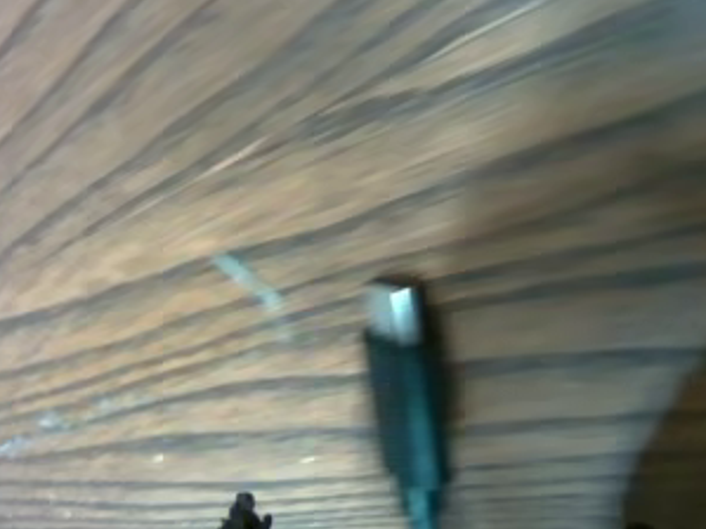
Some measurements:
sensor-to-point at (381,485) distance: 12 cm.
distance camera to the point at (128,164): 12 cm.
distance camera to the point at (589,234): 8 cm.
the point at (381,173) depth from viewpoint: 9 cm.
